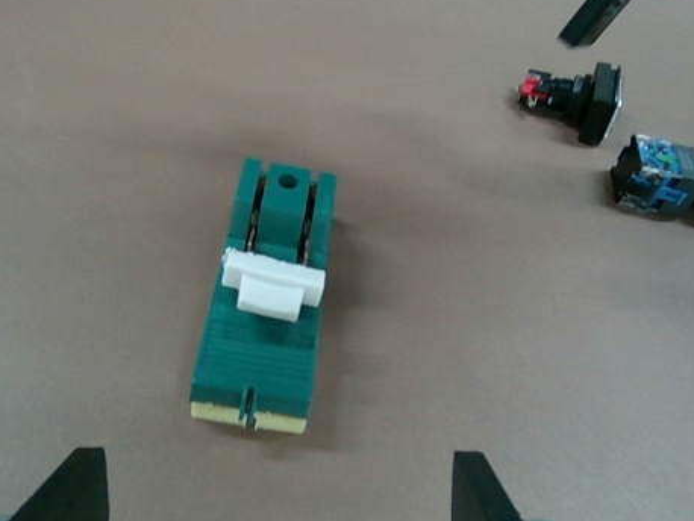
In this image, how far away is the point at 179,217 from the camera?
0.927 feet

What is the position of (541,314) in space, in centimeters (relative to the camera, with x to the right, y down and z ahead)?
(9.5, 2.6, 29.1)

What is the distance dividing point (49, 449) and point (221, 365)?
0.069 m

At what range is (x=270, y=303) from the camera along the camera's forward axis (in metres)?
0.208

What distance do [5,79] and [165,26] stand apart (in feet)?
0.359

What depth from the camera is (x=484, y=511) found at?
124 millimetres

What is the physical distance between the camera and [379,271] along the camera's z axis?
0.287 meters

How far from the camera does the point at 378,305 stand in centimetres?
27.4

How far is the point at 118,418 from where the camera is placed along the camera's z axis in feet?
0.705

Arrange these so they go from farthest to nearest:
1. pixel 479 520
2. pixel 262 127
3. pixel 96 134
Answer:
1. pixel 262 127
2. pixel 96 134
3. pixel 479 520

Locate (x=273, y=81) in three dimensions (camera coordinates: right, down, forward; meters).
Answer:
(-0.047, -0.113, 0.368)

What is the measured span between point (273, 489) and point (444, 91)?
288 millimetres

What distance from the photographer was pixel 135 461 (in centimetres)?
20.7

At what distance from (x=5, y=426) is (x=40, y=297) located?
0.187 feet

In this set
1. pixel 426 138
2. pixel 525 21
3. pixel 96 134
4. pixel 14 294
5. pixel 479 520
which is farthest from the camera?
pixel 525 21

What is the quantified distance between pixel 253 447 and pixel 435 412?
7.6 cm

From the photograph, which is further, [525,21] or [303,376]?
[525,21]

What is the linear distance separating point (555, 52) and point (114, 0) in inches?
12.97

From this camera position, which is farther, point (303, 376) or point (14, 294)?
point (14, 294)

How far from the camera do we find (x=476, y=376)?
261 mm

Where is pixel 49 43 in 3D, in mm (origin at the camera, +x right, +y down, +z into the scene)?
(-181, -132, 347)

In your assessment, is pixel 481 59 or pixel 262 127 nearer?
pixel 262 127

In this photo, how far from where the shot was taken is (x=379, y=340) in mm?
262
